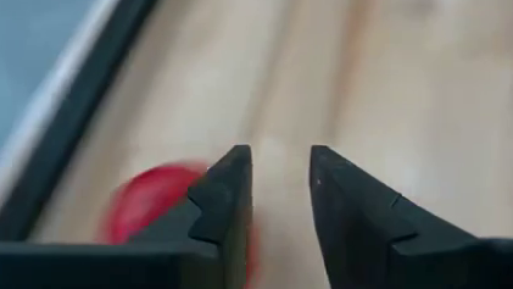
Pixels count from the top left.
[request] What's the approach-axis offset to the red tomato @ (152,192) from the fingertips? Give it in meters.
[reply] That'd be 0.044 m.
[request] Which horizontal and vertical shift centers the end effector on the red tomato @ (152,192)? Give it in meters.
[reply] About 0.050 m left and 0.037 m down.
